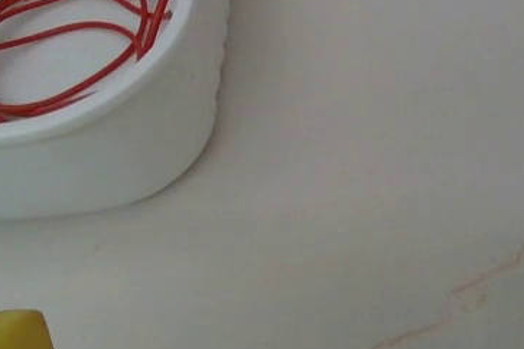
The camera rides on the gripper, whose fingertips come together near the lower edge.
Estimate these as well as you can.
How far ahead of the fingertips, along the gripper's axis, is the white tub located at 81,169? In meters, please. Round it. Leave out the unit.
0.09
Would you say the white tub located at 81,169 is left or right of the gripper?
left
